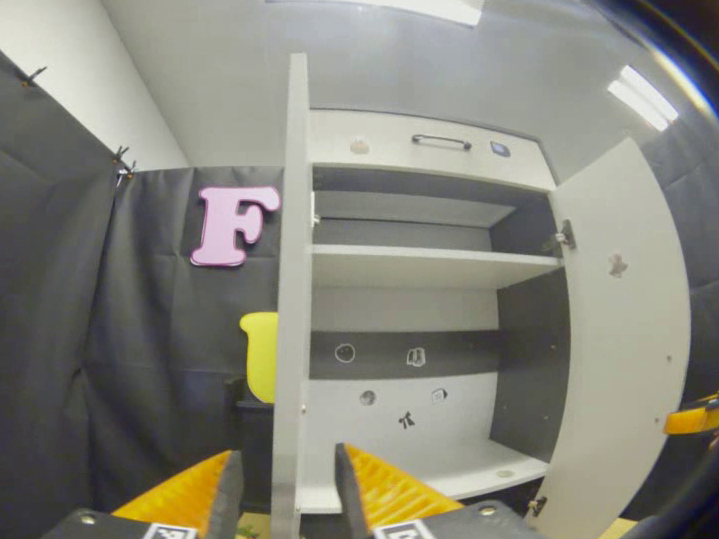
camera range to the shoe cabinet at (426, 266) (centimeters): 49.9
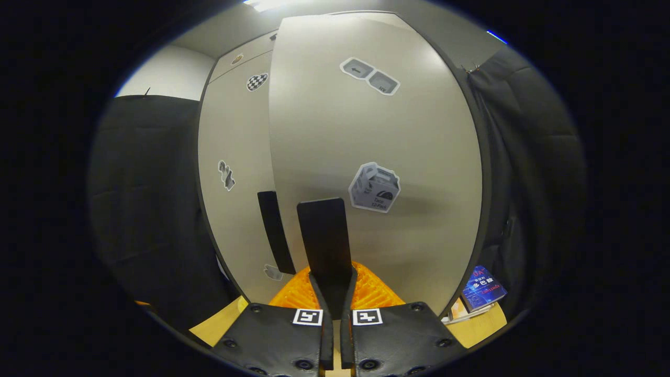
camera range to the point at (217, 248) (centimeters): 30.0
